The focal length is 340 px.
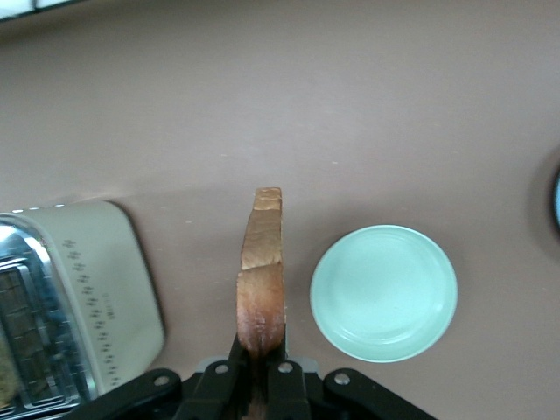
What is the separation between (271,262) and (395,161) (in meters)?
0.373

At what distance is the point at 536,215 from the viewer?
18.37 inches

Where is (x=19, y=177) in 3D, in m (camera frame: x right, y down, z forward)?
(-0.388, -0.054, 0.496)

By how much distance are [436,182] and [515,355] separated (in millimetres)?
284

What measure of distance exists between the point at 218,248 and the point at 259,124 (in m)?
0.186

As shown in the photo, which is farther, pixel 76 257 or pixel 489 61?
pixel 489 61

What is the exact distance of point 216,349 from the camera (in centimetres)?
51.5

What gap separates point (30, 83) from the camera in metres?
0.478

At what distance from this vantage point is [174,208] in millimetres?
491

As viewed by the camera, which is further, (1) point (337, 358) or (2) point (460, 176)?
(1) point (337, 358)

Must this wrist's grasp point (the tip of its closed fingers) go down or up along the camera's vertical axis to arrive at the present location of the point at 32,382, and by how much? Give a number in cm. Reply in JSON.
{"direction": "down", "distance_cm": 10.6}

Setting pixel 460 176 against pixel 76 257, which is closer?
pixel 76 257

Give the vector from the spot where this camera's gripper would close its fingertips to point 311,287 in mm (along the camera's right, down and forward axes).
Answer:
(51, 45, 326)

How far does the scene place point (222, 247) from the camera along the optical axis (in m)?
0.495

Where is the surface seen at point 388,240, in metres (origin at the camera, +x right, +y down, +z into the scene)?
(0.148, 0.037, 0.474)

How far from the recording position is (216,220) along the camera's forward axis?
19.30 inches

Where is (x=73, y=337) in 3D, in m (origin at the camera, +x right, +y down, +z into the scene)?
(-0.204, 0.120, 0.327)

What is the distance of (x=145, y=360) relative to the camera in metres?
0.446

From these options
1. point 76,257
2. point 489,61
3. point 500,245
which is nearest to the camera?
point 76,257

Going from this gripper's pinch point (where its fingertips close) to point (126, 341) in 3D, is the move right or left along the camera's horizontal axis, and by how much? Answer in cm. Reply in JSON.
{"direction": "left", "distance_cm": 17.6}

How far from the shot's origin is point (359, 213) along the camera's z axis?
479 millimetres

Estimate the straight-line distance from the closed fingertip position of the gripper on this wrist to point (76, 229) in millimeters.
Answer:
299

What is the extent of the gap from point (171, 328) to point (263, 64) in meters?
0.408

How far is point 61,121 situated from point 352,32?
425mm

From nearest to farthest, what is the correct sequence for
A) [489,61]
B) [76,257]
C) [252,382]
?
[252,382]
[76,257]
[489,61]

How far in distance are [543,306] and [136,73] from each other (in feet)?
2.178

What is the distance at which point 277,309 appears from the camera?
13.0cm
